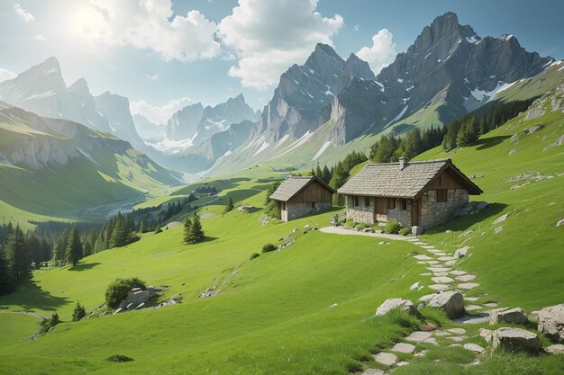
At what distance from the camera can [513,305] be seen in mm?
15289

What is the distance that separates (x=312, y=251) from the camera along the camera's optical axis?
40.8m

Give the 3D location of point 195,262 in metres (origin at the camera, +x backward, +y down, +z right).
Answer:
(-62.22, 13.33, -15.50)

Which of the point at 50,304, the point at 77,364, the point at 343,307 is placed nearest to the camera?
the point at 77,364

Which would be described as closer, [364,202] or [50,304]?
[364,202]

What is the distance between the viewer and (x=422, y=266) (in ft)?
81.0

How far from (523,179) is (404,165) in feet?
75.2

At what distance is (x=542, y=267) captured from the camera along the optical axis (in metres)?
18.0

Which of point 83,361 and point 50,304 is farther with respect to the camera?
point 50,304

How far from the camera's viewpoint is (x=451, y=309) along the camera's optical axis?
15320 mm

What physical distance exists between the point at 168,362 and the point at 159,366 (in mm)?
434

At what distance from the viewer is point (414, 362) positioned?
1088cm

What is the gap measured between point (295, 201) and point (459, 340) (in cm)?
6408

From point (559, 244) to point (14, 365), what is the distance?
93.4 ft

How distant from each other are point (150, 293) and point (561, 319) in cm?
4401

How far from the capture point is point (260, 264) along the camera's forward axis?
4284 centimetres

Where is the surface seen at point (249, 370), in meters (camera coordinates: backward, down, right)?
(-11.38, 5.96, -1.07)

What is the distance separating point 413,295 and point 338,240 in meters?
21.8

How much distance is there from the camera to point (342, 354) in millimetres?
11664

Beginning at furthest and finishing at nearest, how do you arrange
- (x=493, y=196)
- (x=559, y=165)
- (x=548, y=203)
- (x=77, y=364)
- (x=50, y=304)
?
(x=50, y=304) > (x=559, y=165) > (x=493, y=196) > (x=548, y=203) > (x=77, y=364)

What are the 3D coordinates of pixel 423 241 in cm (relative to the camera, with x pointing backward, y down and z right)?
(-3384, 524, 1376)

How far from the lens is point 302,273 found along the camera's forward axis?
110 feet

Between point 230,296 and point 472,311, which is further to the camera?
point 230,296
